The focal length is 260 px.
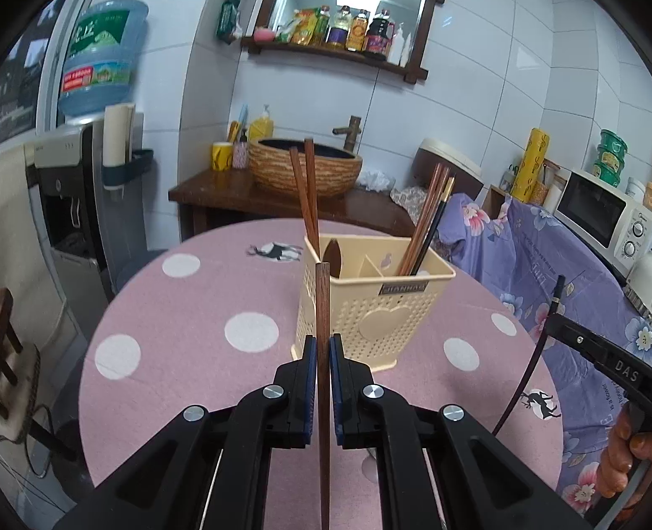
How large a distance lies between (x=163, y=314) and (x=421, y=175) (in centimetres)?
94.7

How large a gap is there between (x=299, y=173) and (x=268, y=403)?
17.6cm

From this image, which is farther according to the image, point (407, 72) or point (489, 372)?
point (407, 72)

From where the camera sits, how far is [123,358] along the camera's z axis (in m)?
0.224

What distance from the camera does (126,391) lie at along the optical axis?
193 mm

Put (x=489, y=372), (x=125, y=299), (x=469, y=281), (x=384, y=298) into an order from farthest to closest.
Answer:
1. (x=469, y=281)
2. (x=489, y=372)
3. (x=125, y=299)
4. (x=384, y=298)

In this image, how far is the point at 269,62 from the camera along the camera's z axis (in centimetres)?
81.6

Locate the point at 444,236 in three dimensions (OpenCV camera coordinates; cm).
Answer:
(34.3, -8.6, 68.9)

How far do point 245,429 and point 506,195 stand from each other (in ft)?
4.113

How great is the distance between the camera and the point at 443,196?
0.266m

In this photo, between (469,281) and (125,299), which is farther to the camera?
(469,281)

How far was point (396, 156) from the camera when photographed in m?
1.036

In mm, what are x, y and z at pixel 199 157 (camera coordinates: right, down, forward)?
(-462, -399, 804)

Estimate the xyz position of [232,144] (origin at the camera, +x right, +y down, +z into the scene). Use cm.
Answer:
(-36.4, -47.5, 88.7)

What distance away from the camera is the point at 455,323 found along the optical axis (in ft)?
1.359

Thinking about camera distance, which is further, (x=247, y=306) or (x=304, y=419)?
(x=247, y=306)

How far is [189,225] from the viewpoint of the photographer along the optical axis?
0.847 m

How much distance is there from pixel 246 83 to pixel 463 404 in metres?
1.248

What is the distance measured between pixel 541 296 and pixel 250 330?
88.6 cm

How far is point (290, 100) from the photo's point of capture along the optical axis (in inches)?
36.06

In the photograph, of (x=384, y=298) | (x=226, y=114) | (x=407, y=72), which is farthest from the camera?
(x=226, y=114)

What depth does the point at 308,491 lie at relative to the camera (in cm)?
16.5

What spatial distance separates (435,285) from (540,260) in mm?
806
